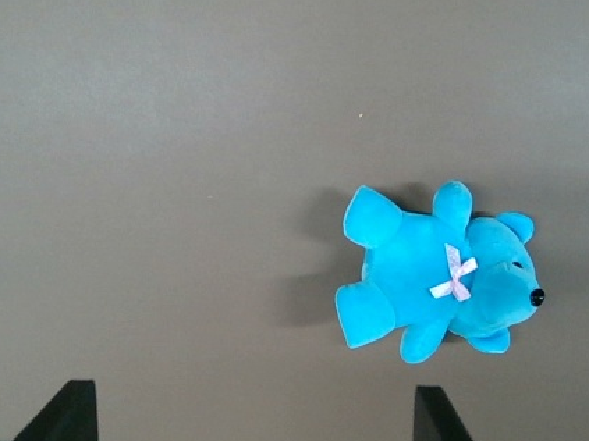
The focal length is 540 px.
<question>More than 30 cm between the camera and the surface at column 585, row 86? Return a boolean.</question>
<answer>true</answer>
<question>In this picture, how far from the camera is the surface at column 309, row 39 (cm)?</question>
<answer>51.3</answer>
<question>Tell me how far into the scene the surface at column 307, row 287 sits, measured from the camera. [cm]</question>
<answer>55.9</answer>
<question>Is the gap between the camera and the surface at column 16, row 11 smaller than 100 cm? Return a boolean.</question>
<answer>true</answer>
